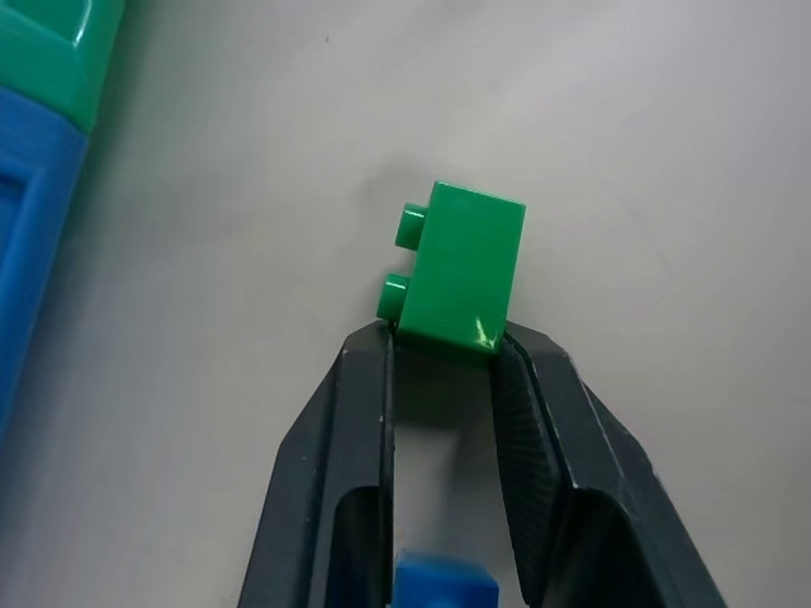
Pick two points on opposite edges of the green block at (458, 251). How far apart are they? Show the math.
Real size ≈ 3.0 cm
Opposite edges: (434, 343), (474, 191)
Apparent size = sqrt((474 - 434)^2 + (343 - 191)^2) = 157 px
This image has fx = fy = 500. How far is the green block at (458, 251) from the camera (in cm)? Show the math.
Depth = focal length * real size / apparent size = 500 * 3.0 / 157 = 9.6 cm
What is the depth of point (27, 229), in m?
0.086
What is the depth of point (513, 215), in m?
0.094
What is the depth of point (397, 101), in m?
0.126
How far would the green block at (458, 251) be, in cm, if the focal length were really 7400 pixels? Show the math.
Depth = focal length * real size / apparent size = 7400 * 3.0 / 157 = 141.4 cm
